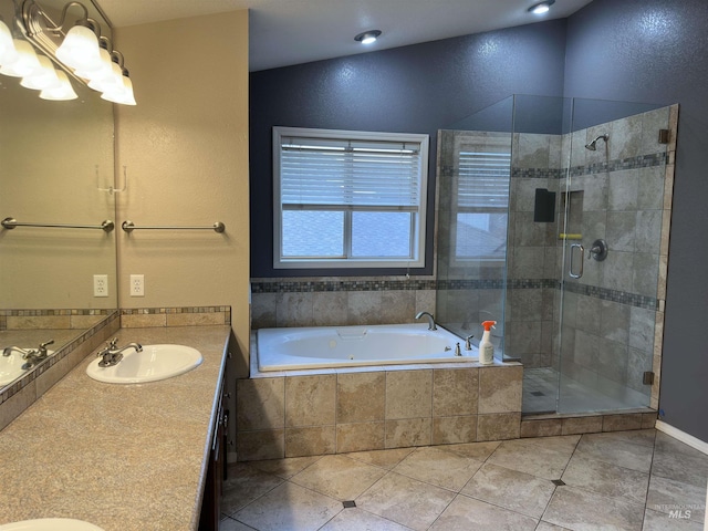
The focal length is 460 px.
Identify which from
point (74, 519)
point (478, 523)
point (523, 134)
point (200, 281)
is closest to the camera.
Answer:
point (74, 519)

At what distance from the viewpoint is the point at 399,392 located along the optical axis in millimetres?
2783

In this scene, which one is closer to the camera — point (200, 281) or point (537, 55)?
point (200, 281)

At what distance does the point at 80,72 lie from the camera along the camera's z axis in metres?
1.66

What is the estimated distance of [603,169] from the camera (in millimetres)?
3510

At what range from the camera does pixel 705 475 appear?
2.52 m

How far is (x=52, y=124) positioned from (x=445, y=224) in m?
2.86

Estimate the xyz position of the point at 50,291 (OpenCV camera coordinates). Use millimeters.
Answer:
(-1101, 94, 1674)

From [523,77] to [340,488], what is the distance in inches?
138

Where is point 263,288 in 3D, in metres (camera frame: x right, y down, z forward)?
(-0.71, 0.18, 3.64)

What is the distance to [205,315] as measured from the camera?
2.54m

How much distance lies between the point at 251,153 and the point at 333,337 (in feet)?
5.08

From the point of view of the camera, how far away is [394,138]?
12.2 feet

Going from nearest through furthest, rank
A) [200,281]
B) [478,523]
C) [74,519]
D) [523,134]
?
[74,519], [478,523], [200,281], [523,134]

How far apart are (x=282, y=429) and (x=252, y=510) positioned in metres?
0.53

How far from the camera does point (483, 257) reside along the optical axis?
3479 mm

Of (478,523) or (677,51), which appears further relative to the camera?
(677,51)

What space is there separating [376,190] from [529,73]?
168 centimetres

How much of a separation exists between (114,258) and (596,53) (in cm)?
383

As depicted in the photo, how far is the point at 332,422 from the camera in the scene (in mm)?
2703

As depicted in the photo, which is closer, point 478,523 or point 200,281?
point 478,523

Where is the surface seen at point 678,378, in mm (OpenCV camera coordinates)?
(2097, 732, 2982)

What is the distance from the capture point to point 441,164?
151 inches
